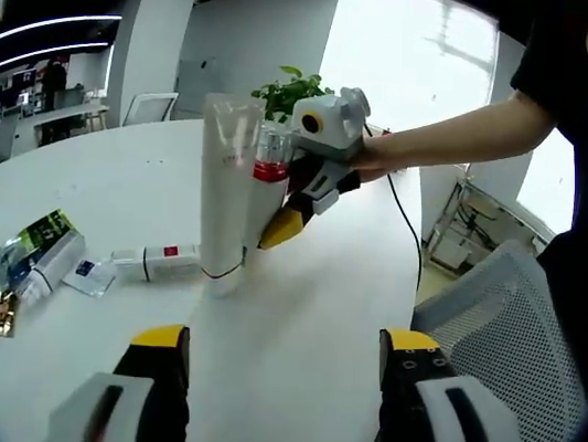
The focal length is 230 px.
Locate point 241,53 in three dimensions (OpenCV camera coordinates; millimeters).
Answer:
(-668, -2194, 2418)

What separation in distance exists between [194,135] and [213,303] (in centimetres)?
76.7

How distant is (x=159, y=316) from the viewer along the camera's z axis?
0.180 m

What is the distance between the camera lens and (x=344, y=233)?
0.403 meters

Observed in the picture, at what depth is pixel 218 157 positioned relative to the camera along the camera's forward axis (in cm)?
14.8

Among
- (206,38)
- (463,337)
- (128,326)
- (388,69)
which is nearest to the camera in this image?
(128,326)

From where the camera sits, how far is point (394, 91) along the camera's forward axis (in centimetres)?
192.0

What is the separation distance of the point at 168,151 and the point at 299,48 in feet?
7.881

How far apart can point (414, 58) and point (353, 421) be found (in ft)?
8.619

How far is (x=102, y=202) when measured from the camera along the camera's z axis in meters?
0.298

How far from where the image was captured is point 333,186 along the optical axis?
241 mm

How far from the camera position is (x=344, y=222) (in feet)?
1.442

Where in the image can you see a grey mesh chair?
(502, 326)

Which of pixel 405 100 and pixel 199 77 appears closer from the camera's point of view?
pixel 405 100

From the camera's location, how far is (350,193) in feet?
1.944

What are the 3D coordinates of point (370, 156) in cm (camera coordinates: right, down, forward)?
(9.8, -8.3, 27.9)

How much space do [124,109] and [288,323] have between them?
2872mm

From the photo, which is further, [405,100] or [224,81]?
[224,81]
